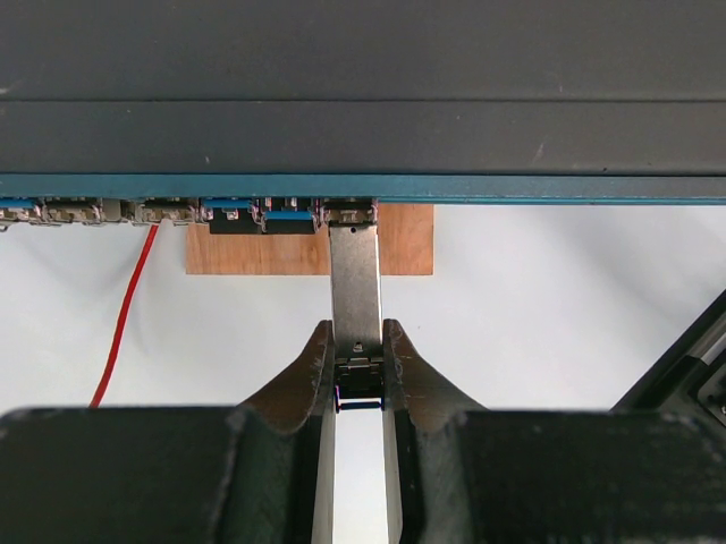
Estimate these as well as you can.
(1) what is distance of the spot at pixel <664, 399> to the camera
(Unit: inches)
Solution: 16.8 in
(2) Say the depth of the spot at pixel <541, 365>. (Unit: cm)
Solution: 41.9 cm
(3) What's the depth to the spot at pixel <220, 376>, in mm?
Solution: 404 mm
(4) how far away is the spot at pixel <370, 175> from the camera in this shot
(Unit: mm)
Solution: 97 mm
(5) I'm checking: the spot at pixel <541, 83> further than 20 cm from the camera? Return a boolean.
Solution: false
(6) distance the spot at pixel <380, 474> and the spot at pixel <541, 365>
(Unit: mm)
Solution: 184 mm
